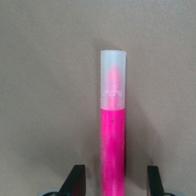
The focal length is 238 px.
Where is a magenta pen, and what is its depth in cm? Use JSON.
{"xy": [111, 133], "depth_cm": 14.5}
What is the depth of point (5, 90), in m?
0.157
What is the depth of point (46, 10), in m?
0.150
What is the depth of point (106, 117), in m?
0.144
